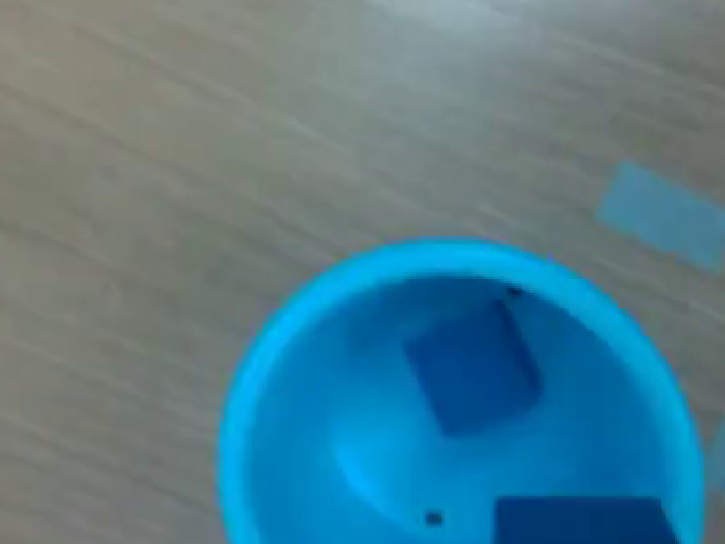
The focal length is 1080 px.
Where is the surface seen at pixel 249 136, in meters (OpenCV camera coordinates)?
(-0.031, -0.038, 0.300)

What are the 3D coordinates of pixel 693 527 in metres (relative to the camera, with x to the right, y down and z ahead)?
(0.065, 0.050, 0.216)

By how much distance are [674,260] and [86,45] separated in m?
0.171

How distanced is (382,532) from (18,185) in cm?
14.3

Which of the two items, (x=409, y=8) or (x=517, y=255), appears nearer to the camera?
(x=517, y=255)

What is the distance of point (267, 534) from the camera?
238 millimetres

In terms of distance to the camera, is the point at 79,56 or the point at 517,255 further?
the point at 79,56

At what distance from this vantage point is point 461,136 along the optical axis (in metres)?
0.290

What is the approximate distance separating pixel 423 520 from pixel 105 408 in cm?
9.8

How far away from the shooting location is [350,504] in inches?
11.51

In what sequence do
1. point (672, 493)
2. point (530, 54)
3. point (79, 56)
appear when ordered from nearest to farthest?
point (672, 493)
point (530, 54)
point (79, 56)

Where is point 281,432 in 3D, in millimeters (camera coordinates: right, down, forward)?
(-19, 38, 258)

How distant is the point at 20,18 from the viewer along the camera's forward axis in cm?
30.9

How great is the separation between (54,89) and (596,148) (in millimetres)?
152

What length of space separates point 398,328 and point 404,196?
36 millimetres

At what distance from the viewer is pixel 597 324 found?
21.6 cm

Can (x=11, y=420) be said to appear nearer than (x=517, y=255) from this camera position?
No

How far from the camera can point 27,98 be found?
31.1 centimetres

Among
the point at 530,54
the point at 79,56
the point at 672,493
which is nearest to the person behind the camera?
the point at 672,493

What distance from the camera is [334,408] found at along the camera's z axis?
0.295m

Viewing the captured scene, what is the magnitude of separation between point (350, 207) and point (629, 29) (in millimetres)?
87

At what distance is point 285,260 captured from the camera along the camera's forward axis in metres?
0.303

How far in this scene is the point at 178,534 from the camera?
1.044 feet
